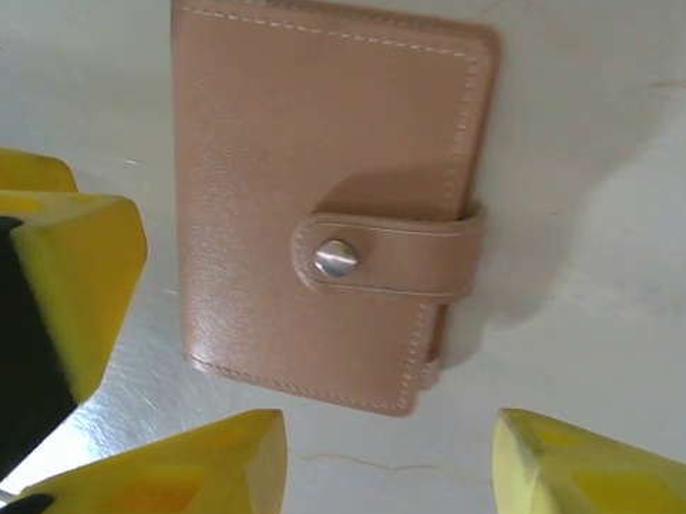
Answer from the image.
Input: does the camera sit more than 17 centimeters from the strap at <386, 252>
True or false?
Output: False
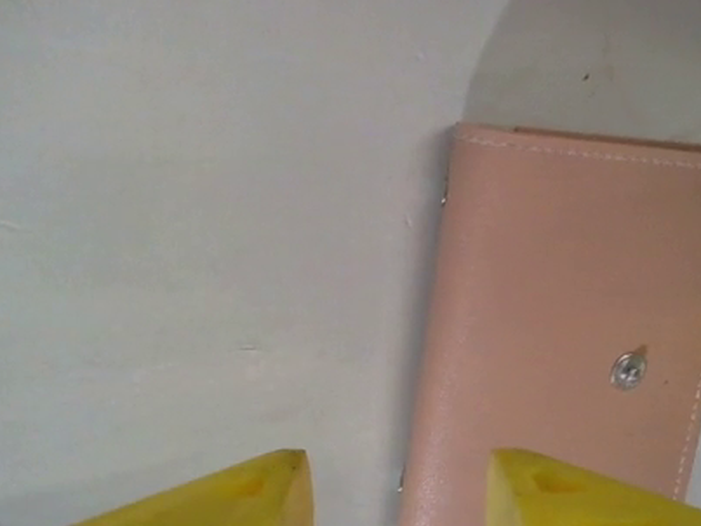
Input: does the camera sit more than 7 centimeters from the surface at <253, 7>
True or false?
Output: True
